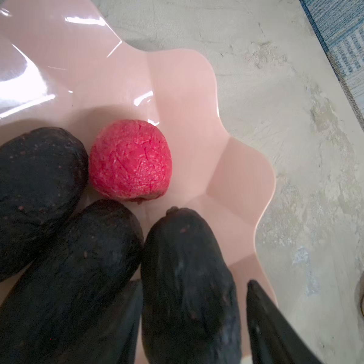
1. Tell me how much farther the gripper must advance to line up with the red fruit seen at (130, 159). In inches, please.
Roughly 1.9 inches
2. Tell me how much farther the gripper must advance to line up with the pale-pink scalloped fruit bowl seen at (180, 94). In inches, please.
Roughly 4.4 inches
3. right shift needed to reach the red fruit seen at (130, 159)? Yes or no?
No
